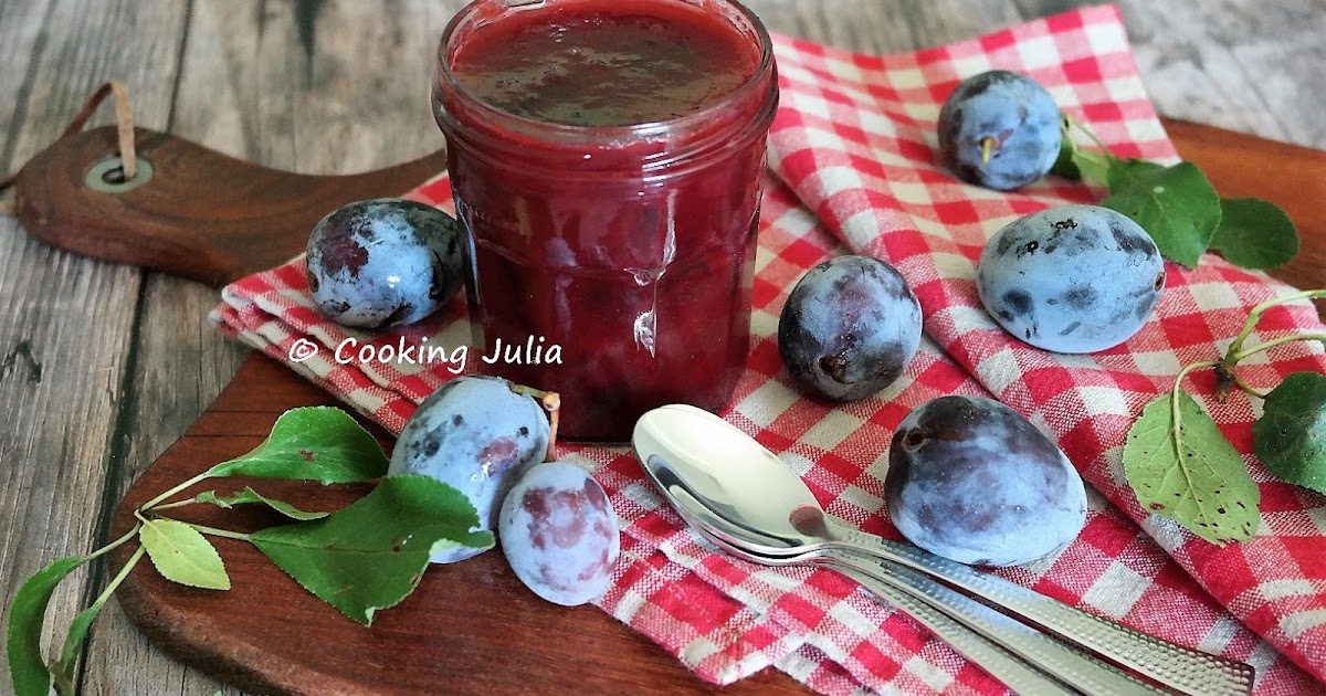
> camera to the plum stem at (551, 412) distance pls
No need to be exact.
about 15 inches
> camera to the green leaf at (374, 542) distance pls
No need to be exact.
about 15 inches
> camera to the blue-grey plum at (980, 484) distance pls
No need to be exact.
about 15 inches
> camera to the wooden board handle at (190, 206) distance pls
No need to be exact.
about 20 inches
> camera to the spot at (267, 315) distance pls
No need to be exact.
about 18 inches
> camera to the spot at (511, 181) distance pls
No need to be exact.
about 15 inches
